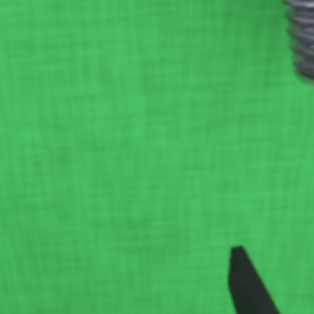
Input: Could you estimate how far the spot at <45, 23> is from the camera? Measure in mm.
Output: 171
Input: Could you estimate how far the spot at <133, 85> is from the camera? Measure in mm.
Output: 183
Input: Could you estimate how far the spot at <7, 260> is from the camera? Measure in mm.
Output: 214
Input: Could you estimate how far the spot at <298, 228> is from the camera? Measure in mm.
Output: 217
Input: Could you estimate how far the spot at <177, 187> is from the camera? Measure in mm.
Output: 204
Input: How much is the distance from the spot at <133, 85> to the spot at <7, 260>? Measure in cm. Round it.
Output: 8
